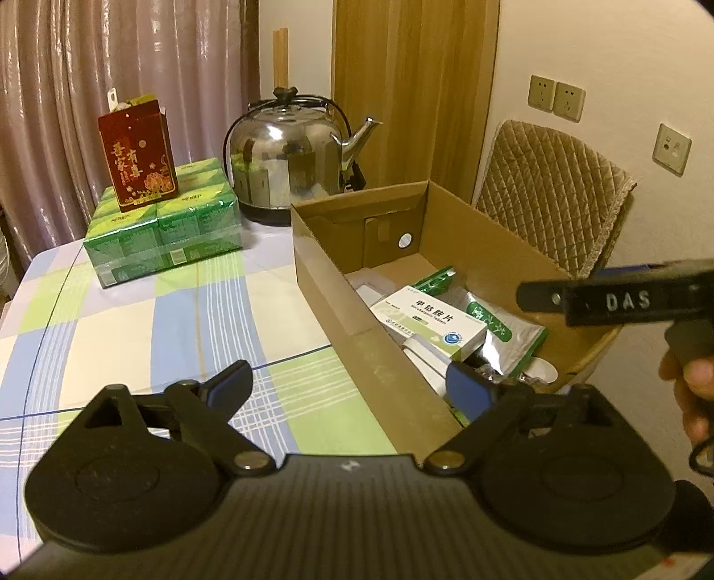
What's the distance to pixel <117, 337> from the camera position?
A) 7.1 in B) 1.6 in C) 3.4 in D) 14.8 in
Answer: D
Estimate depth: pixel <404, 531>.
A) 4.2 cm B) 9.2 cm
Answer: A
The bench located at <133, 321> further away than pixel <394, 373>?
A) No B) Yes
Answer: B
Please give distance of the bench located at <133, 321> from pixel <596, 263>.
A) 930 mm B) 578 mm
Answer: A
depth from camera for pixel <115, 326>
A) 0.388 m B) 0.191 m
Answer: A
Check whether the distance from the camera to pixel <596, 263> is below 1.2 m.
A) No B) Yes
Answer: B
